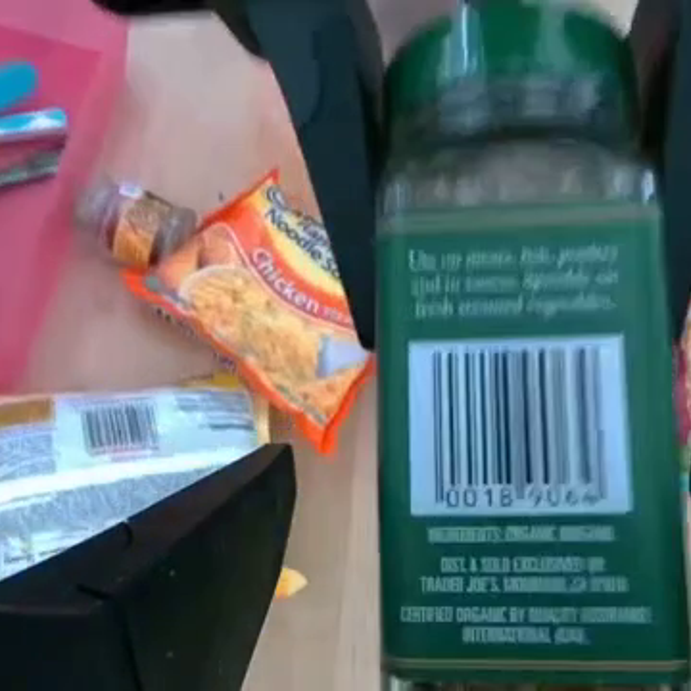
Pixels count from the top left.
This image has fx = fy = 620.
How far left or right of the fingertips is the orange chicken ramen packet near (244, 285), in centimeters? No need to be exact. left by 11
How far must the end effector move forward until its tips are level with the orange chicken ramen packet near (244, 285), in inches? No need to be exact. 9
